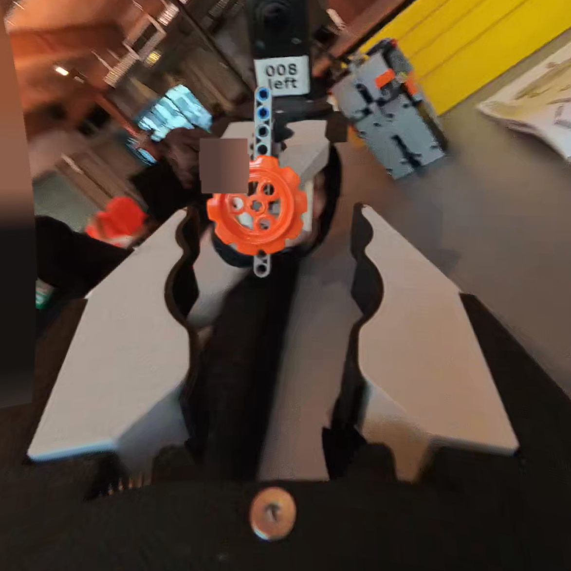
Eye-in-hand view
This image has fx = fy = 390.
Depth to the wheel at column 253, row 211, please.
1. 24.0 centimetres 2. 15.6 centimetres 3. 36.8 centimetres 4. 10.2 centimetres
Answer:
2. 15.6 centimetres
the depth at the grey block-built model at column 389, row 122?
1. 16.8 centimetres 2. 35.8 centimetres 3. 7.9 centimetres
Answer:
2. 35.8 centimetres
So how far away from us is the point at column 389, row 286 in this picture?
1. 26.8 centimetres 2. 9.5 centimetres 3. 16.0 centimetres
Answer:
2. 9.5 centimetres
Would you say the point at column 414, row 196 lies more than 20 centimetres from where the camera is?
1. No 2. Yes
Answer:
2. Yes
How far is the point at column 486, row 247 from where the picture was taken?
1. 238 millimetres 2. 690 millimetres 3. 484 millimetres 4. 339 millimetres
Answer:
1. 238 millimetres
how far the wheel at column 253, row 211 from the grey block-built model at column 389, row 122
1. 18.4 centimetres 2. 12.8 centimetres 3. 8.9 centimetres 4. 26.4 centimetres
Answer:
4. 26.4 centimetres
